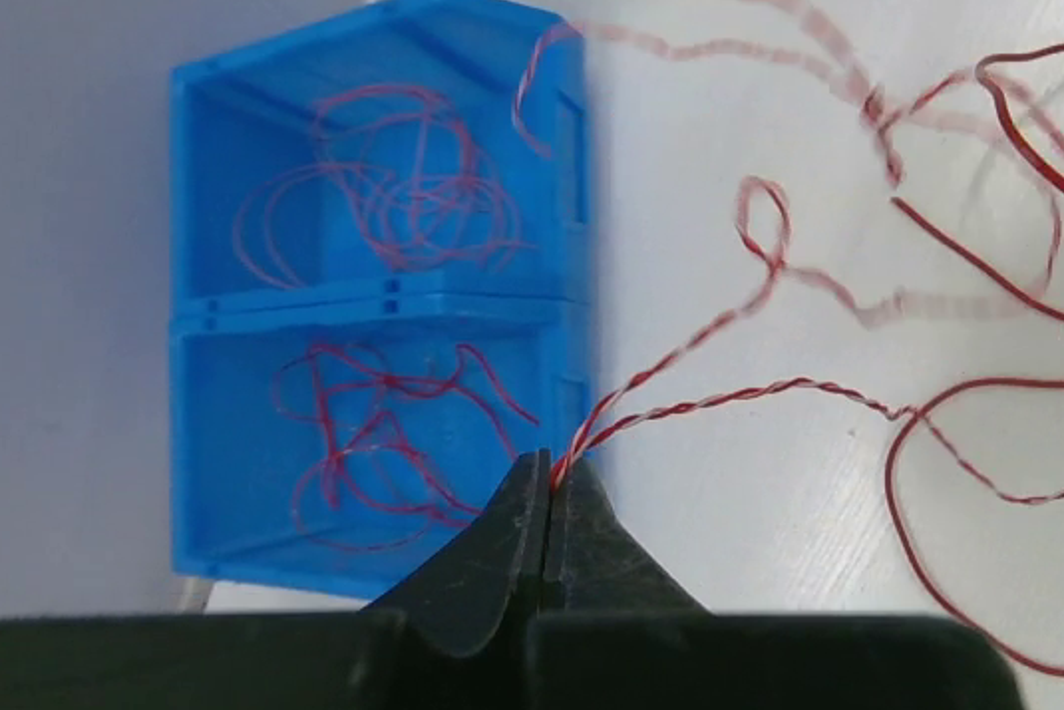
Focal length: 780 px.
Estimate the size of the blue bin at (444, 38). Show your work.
Actual size ≈ 24.8 cm
Edges: (172, 155), (585, 140)
Size in the image = √((585 − 172)² + (155 − 140)²) = 413 px
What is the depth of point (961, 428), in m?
0.37
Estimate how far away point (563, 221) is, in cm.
41.2
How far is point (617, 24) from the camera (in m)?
0.46
